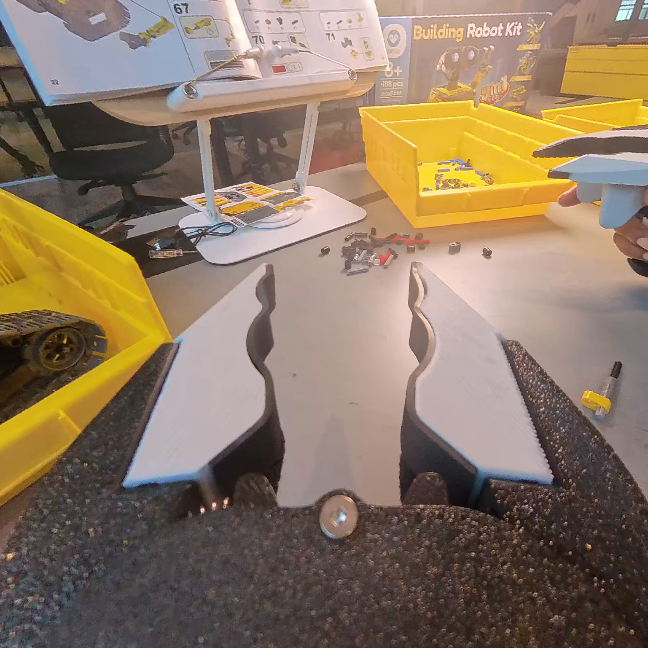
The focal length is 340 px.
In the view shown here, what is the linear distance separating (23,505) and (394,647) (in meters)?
0.24

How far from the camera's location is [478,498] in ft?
0.21

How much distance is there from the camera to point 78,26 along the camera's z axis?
250 millimetres

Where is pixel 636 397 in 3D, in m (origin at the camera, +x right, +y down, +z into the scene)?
(0.215, 0.049, 0.218)

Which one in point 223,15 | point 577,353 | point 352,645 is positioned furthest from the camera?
point 223,15

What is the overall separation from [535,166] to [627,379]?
0.34m

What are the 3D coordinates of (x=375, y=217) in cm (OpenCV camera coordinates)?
(7.7, -15.0, 45.8)

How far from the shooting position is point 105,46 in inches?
10.23

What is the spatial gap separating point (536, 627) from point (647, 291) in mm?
387

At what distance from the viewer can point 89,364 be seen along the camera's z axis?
0.28m

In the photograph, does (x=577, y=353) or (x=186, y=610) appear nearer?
(x=186, y=610)

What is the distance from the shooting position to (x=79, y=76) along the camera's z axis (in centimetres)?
25.7

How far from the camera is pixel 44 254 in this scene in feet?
0.98

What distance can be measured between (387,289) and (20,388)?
11.59 inches

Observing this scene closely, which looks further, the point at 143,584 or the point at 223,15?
the point at 223,15

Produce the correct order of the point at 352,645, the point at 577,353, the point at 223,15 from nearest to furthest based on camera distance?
the point at 352,645 < the point at 577,353 < the point at 223,15

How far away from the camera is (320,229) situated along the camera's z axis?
0.43 metres

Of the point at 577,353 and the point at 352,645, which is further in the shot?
the point at 577,353

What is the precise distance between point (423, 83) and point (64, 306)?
2.065ft

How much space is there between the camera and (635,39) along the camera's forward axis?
995 millimetres

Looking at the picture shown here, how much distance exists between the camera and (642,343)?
0.25 m

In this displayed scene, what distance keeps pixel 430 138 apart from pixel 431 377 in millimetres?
649

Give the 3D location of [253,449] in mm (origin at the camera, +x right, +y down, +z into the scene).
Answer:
(-13, 24, 71)
